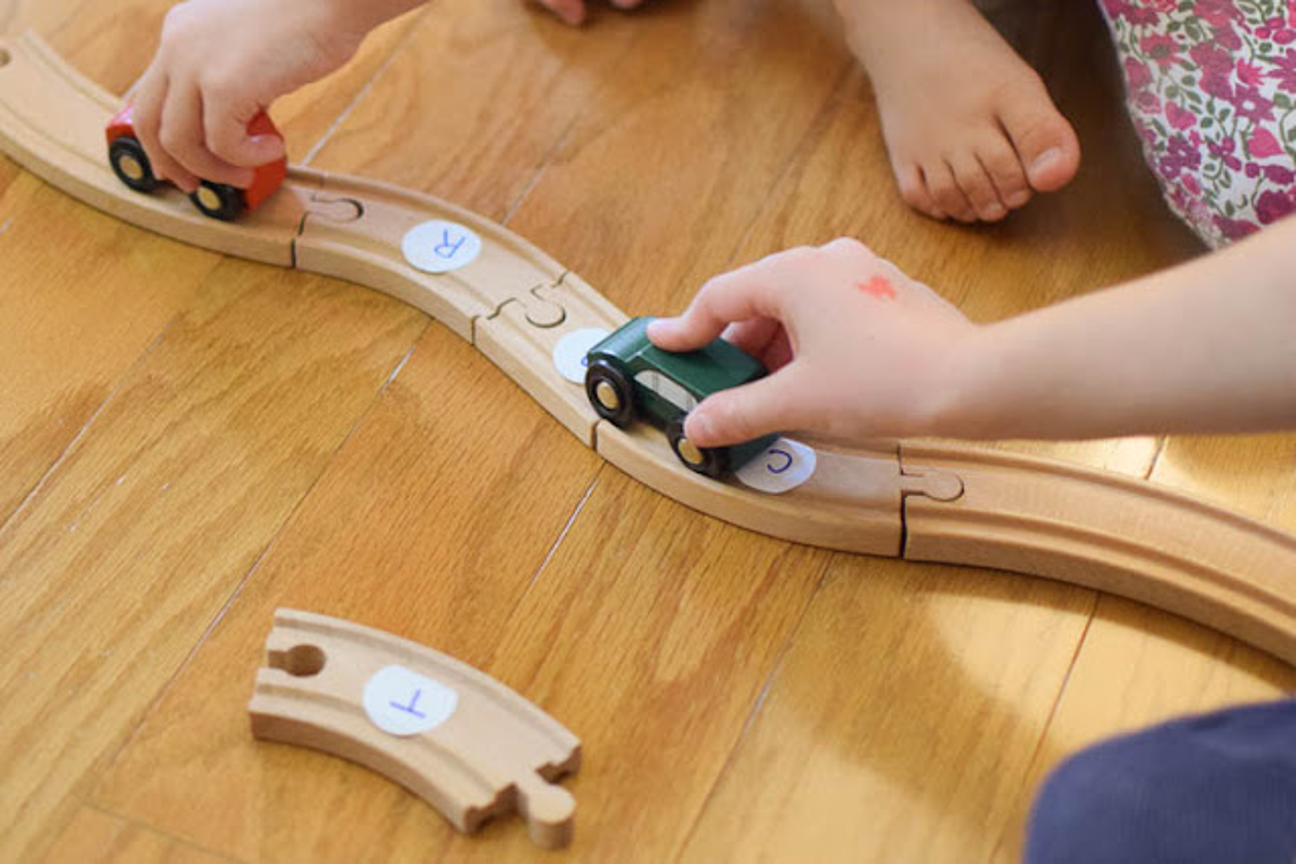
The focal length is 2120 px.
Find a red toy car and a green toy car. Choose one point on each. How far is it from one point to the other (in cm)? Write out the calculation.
Red toy car: at (205, 193), depth ≈ 79.3 cm
Green toy car: at (669, 391), depth ≈ 72.6 cm
Offset across the image ≈ 18.8 cm
Depth offset = 79.3 - 72.6 = 6.7 cm
Distance = √(offset across the image² + depth offset²) = √(18.8² + 6.7²) = 20.0 cm
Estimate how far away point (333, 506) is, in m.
0.736
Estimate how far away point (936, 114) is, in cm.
82.2
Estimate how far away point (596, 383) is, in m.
0.740
